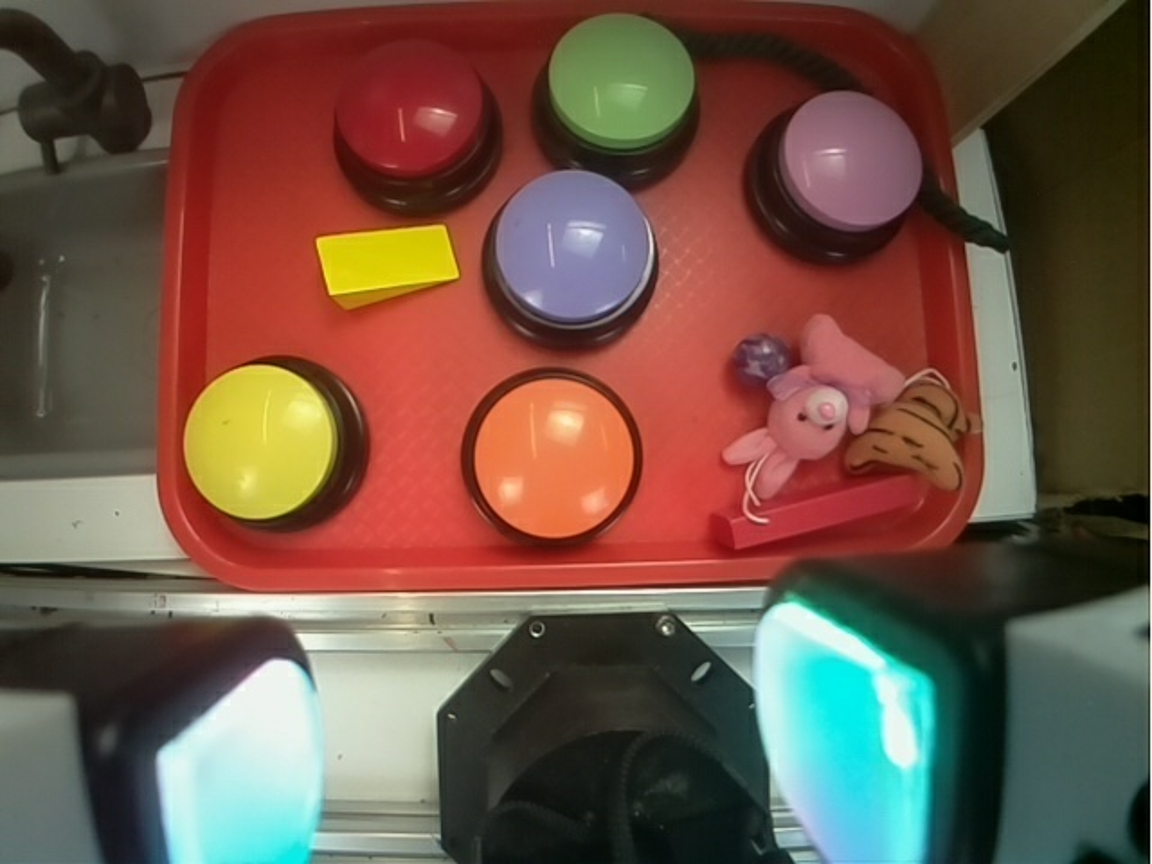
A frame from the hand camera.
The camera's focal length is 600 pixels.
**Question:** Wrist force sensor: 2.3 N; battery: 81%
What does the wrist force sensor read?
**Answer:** The wrist force sensor reads 2.3 N.

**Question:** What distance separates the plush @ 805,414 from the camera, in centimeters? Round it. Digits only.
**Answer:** 27

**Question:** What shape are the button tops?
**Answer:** Round and domed

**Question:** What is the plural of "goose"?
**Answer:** Geese

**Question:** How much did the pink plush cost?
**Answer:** I can't tell its price from a photo.

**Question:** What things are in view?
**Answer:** Tray, buzzer buttons, blocks, plush toys, small ball, rope, faucet, sink

